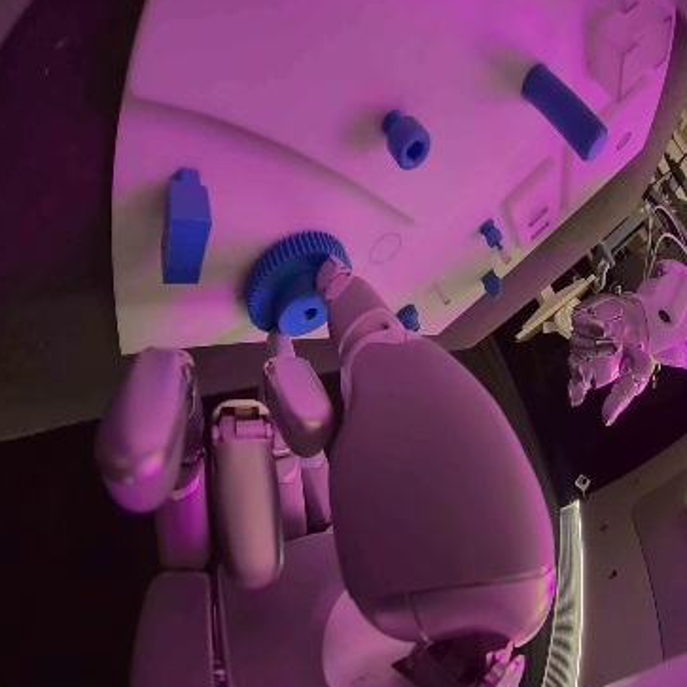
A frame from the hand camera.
ok so the blue block near 188,220 and the blue gear near 279,292, which one is further away from the camera in this shot
Answer: blue gear
how far is the blue gear near 279,292 from the blue block near 188,220 in real life
Give it in cm. Number only.
Answer: 6.4
Estimate the actual length of the blue block near 188,220. Give it in cm. Number only.
Answer: 3.1
